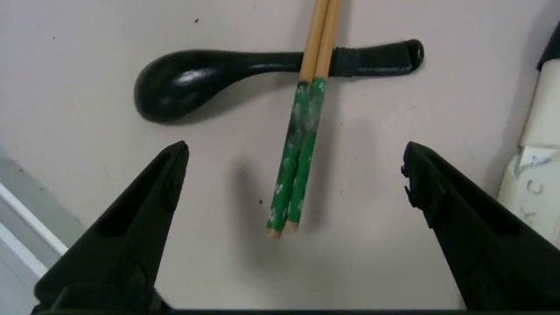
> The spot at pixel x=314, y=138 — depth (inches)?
5.4 in
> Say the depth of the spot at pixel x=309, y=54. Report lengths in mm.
148 mm
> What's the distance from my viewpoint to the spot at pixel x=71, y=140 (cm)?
18.1 cm
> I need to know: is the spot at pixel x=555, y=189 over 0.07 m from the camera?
yes
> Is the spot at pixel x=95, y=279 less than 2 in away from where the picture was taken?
no
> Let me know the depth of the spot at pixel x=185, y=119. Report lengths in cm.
17.3 cm
